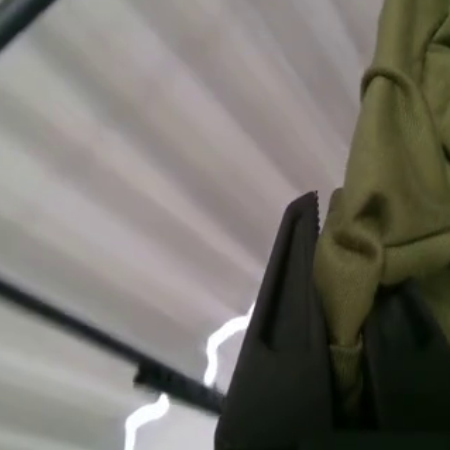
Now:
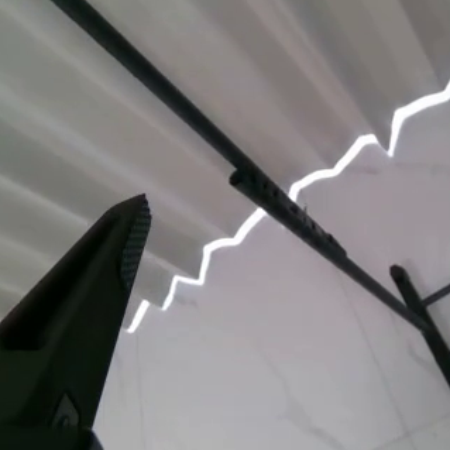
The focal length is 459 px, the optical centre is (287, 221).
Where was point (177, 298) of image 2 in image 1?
out of view
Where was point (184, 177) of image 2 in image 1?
[93, 357]
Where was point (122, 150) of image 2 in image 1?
[21, 345]
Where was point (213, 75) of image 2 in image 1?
[111, 255]
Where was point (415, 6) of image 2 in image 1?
[287, 166]
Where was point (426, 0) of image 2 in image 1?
[295, 160]
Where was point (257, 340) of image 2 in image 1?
out of view
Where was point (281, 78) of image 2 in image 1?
[178, 245]
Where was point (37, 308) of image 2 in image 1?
on the gripper
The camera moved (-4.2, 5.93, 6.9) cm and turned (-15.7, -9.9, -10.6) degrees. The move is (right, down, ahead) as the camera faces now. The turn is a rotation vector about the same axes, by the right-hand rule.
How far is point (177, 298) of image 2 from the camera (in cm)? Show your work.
Same point in image 1: out of view, so can't triangulate
Estimated depth ≈ 162.1 cm
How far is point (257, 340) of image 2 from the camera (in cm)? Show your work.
Same point in image 1: out of view, so can't triangulate
Estimated depth ≈ 134.9 cm
